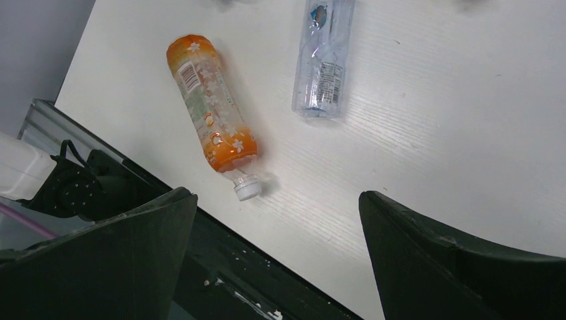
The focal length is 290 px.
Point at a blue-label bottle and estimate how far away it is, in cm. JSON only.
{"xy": [324, 60], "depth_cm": 31.0}
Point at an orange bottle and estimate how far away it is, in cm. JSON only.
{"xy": [214, 127], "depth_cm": 33.4}
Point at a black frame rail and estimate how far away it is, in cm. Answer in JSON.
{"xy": [267, 281], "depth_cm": 37.0}
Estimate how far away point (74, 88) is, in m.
0.509
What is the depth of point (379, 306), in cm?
32.4
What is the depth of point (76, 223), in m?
0.496
